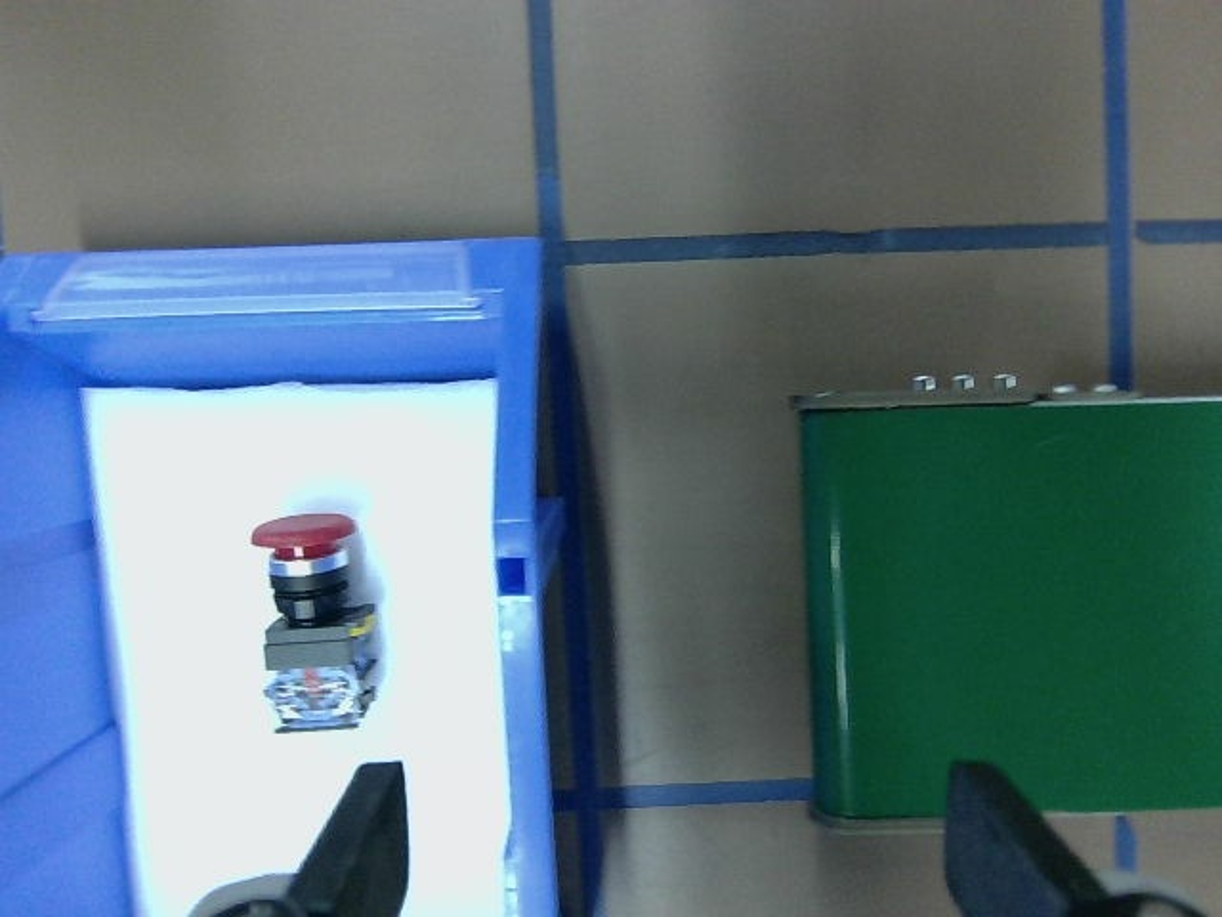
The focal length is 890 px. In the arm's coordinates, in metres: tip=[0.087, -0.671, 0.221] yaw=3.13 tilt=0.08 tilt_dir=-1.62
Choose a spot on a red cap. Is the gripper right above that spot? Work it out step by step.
Red cap: at (308, 535)
Spot straight below the gripper: (648, 576)
Error right in the image ~ -0.124 m
Error up in the image ~ 0.028 m
Image right, in the arm's axes = (cos(yaw), sin(yaw)) = (cos(3.13), sin(3.13)) = (-1.000, 0.012)
Image up, in the arm's axes = (-sin(yaw), cos(yaw)) = (-0.012, -1.000)
Move = error right * image right + error up * image up = -0.124 * (-1.000, 0.012) + 0.028 * (-0.012, -1.000) = (0.124, -0.029) m
Target = tip + move = (0.087, -0.671) + (0.124, -0.029) = (0.211, -0.700) m
Distance to move = sqrt(0.124**2 + (-0.029)**2) = 0.127 m
Lined up (within 0.02 m)? 0.127 >= 0.02, so no
